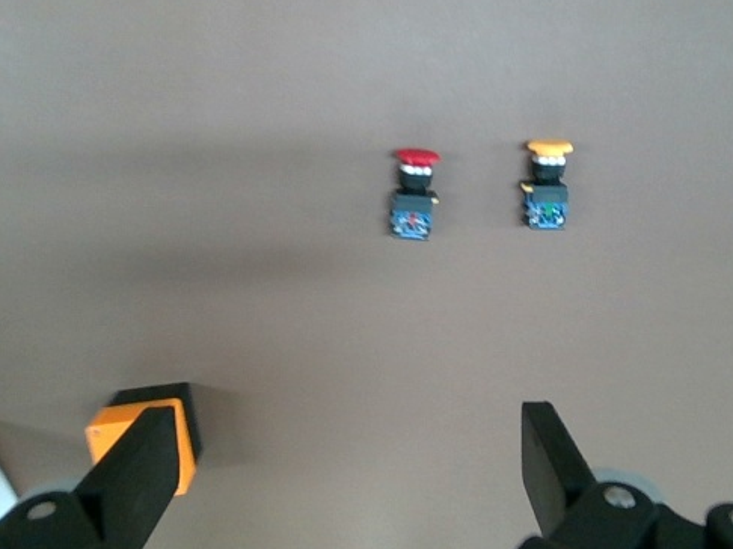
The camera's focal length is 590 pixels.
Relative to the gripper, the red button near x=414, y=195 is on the right.
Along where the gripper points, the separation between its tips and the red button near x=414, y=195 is 352 millimeters.
